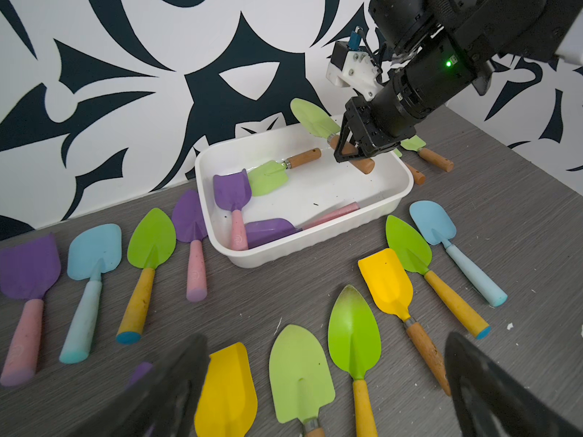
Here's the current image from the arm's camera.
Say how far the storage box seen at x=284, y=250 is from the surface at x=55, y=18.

Roughly 406 millimeters in a straight line.

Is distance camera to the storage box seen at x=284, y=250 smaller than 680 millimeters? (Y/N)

Y

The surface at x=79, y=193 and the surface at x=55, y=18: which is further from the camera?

My answer is the surface at x=79, y=193.

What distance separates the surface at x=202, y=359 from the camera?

About 100 millimeters from the camera.

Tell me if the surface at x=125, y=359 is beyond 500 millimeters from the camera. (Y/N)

N

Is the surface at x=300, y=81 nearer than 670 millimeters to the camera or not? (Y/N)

Y

